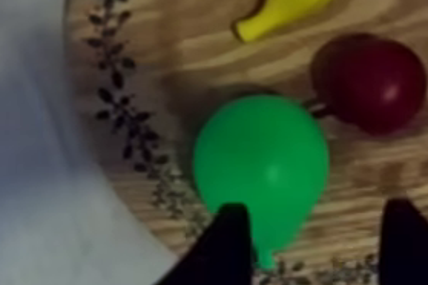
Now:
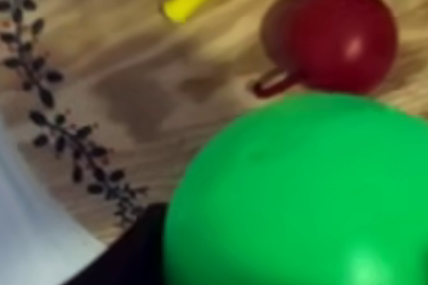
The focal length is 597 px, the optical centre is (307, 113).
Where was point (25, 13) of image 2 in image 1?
[116, 2]
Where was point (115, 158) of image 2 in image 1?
[164, 145]
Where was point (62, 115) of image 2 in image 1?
[126, 98]
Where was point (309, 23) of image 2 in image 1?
[357, 65]
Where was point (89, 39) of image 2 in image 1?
[166, 37]
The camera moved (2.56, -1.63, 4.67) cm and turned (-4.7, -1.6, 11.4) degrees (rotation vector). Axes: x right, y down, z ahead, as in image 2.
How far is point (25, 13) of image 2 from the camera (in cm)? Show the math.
Same point in image 1: (116, 2)
Lens distortion: too large to triangulate
Depth by eye ≈ 25.0 cm
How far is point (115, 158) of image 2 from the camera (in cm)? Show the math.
Same point in image 1: (164, 145)
Lens distortion: too large to triangulate
Depth by eye ≈ 27.7 cm
